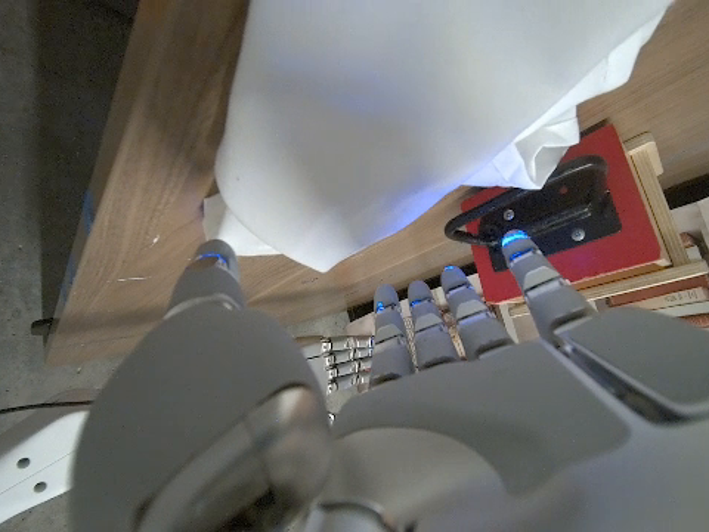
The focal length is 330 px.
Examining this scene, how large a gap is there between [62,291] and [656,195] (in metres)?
0.530

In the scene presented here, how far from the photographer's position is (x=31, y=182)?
61.2 cm

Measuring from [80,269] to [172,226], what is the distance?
8.9 centimetres

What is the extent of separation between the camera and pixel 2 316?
0.575 meters

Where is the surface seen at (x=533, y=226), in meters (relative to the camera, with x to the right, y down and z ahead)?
(0.133, -0.026, 0.246)

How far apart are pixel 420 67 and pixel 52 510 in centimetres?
85.4

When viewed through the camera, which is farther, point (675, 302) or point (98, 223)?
point (675, 302)

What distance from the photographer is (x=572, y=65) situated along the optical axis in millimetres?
89

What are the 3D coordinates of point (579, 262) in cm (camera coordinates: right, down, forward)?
(15.7, -0.2, 23.0)

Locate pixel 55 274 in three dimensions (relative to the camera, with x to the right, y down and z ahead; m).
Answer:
(-0.587, 0.016, 0.637)

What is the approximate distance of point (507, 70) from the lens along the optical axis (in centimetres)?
9.4

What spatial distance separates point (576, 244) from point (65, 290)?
1.389ft

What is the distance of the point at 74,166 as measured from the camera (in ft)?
2.163

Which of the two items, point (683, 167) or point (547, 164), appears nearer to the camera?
point (547, 164)

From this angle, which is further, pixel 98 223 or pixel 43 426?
pixel 43 426

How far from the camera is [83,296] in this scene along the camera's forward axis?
0.291 metres

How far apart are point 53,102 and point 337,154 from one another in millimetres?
808

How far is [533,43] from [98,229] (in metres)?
0.225

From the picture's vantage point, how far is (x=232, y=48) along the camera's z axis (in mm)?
108

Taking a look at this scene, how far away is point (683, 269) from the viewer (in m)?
0.251

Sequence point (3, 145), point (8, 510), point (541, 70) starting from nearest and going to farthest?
point (541, 70), point (8, 510), point (3, 145)

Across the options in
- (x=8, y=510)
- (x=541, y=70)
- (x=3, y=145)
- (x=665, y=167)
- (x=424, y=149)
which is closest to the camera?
(x=541, y=70)

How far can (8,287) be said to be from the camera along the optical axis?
0.584 metres
